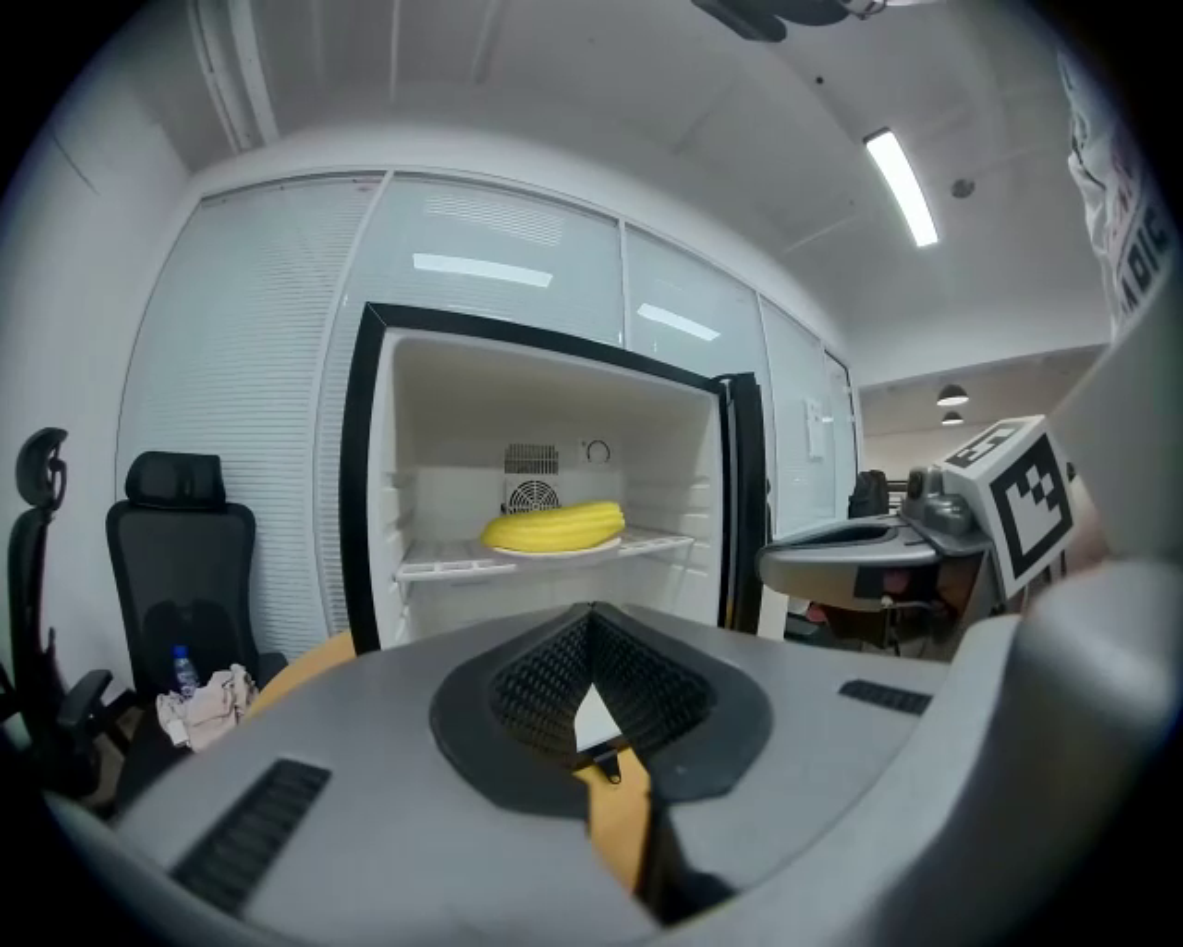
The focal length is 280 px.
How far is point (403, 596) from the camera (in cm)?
21.8
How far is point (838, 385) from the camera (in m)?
2.28
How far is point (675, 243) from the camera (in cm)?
126.6
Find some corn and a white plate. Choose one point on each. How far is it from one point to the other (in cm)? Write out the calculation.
Corn: pixel (577, 528), depth ~ 28.4 cm
White plate: pixel (614, 541), depth ~ 30.0 cm
Difference across the image ~ 4.4 cm
Depth difference = 30.0 - 28.4 = 1.6 cm
Total distance = sqrt(difference across the image**2 + depth difference**2) = sqrt(4.4**2 + 1.6**2) = 4.7 cm
